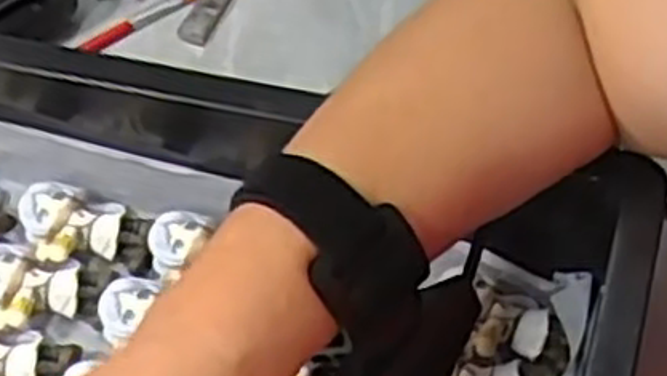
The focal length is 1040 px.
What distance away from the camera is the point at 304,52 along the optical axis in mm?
537

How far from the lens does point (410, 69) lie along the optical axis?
339mm

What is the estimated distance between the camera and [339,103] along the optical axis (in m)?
0.333

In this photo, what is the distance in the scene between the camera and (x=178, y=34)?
1.776 feet

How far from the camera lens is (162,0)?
0.554 metres

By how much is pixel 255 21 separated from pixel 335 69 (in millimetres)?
48

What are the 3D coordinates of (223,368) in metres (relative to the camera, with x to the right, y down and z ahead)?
(-0.029, 0.047, 0.274)

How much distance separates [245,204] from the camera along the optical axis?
1.051ft

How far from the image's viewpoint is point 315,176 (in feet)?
1.048

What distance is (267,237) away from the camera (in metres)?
0.304

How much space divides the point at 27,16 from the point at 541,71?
31.8 cm

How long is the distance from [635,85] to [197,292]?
6.35 inches

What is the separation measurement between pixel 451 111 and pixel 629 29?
65mm

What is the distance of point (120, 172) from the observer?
0.466m

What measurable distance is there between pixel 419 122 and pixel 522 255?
120mm

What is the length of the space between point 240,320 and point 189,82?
0.529 ft

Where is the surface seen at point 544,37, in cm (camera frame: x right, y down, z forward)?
(7.1, -5.0, 34.4)

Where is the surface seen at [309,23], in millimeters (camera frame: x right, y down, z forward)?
(-12, -85, 538)
